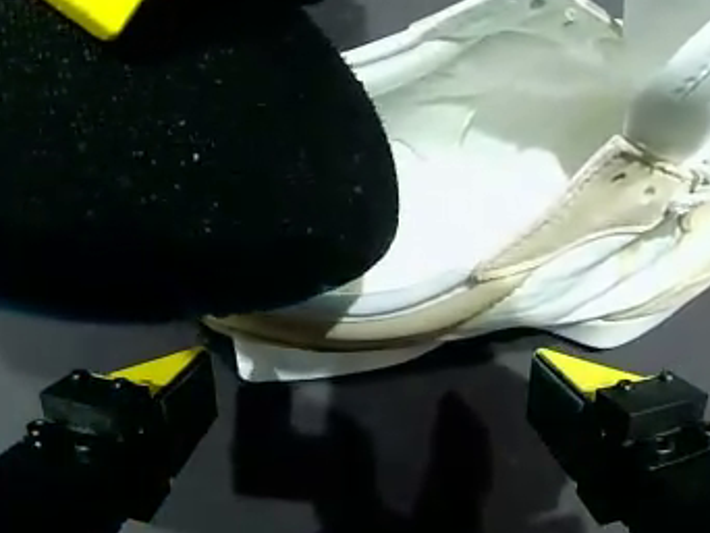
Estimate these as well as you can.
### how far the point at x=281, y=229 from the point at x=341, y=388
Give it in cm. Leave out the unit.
12.4

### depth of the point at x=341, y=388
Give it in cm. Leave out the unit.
17.7

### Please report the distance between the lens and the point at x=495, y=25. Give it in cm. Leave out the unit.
10.5

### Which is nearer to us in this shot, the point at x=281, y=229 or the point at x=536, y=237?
point at x=281, y=229

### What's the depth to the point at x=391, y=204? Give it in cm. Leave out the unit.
9.4

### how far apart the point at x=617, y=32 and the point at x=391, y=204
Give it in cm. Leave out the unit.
9.1

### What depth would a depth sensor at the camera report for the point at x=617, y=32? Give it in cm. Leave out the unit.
10.1

